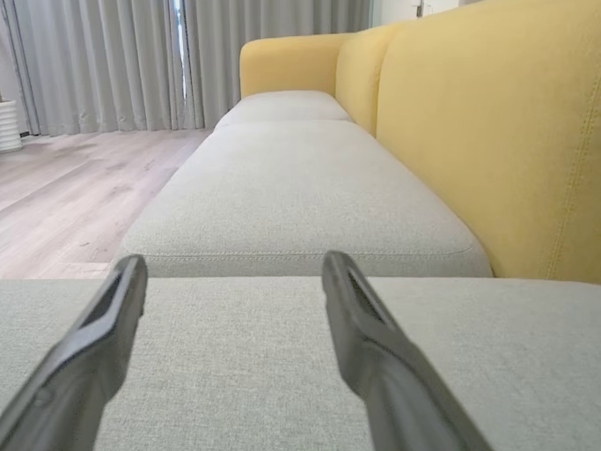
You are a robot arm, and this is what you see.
Query: distance from camera to the spot at pixel (53, 253)? Answer in inches. Tell me briefly.
Result: About 52.5 inches from the camera.
Query: Which one is closer up, the spot at pixel (279, 363) or the spot at pixel (163, 299)? Answer in a sentence.
Result: It's the spot at pixel (279, 363).
Query: Determine the distance from the spot at pixel (134, 0) to the spot at pixel (435, 163). Answer in inches. Answer in a sentence.
Result: It's about 127.1 inches.
Query: Compare the depth of the spot at pixel (134, 0) and the spot at pixel (36, 173); which is closer to the camera? Tell me briefly.
Result: Looks like the spot at pixel (36, 173).
Query: From where this photo was taken, how far away is the spot at pixel (514, 33)? Answer in inches. Tell me briefly.
Result: About 26.6 inches.
Query: How far does the spot at pixel (36, 173) sit from the spot at pixel (514, 33)? Answer in inches. Answer in a sentence.
Result: I'd say 97.5 inches.
Query: Quick check: how far is the spot at pixel (279, 363) from the spot at pixel (53, 253)? Answer in inches. Answer in a sentence.
Result: I'd say 51.1 inches.
Query: Checking: how far is the spot at pixel (435, 163) from my camera right now? Answer in inches. Answer in a sentence.
Result: It's roughly 37.6 inches from the lens.
